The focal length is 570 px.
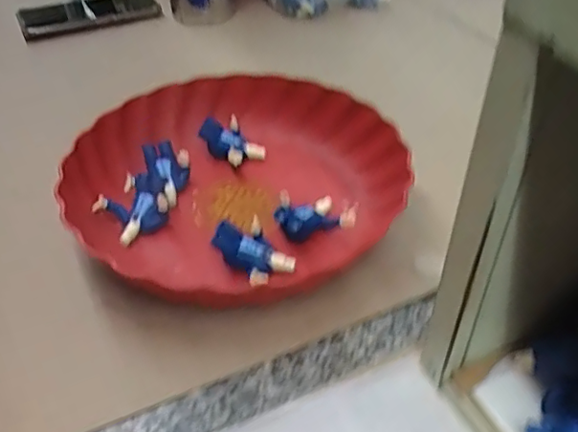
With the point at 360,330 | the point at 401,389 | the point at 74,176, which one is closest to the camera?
the point at 401,389

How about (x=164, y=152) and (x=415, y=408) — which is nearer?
(x=415, y=408)

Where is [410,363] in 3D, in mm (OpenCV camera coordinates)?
(71, 86, 334)

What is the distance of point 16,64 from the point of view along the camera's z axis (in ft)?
2.52

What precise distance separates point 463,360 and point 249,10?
0.53 metres

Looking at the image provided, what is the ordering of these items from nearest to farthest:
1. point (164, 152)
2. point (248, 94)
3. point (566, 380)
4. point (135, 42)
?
point (566, 380), point (164, 152), point (248, 94), point (135, 42)

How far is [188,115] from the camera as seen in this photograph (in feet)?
1.64

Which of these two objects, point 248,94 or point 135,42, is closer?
point 248,94

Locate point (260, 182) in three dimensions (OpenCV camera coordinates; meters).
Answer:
(-0.023, -0.028, 0.465)

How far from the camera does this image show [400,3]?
749mm

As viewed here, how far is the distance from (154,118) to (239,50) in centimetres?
27.2

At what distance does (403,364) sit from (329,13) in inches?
20.24

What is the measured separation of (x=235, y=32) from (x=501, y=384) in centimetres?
54.3

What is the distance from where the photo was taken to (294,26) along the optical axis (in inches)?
28.51

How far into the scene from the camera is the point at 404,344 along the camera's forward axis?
0.35 meters

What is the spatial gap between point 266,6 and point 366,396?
537 millimetres

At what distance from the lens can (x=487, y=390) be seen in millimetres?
310

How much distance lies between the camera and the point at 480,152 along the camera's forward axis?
0.23m

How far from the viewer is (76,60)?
724 millimetres

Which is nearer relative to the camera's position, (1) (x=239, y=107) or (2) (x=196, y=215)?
(2) (x=196, y=215)

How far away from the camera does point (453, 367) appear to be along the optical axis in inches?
12.23

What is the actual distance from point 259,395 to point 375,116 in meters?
0.23

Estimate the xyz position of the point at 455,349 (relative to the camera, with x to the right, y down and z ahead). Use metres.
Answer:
(0.087, 0.070, 0.300)
